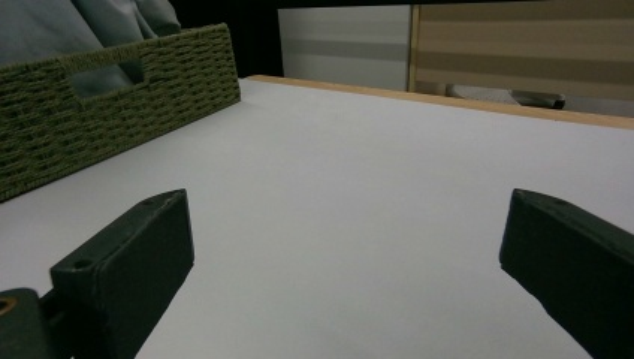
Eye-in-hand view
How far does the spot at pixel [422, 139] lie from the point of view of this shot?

Depth: 368 mm.

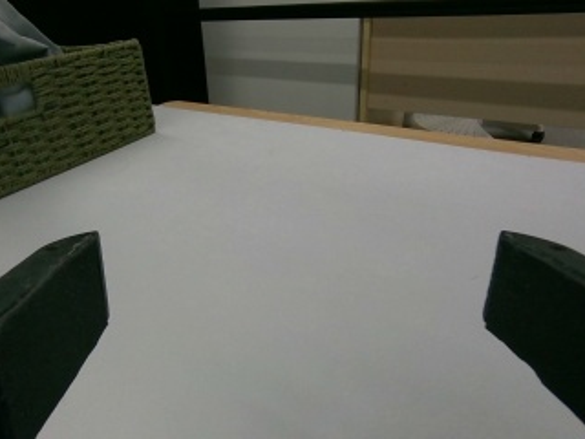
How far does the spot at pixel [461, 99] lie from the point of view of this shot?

Depth: 1422 mm.

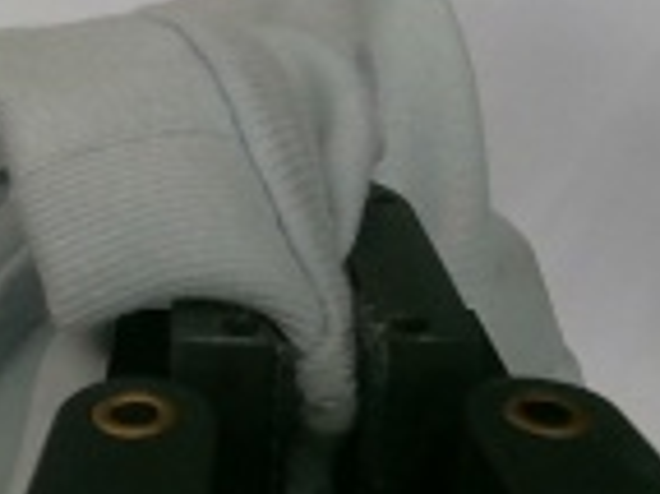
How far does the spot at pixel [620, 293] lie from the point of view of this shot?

Depth: 376 mm.

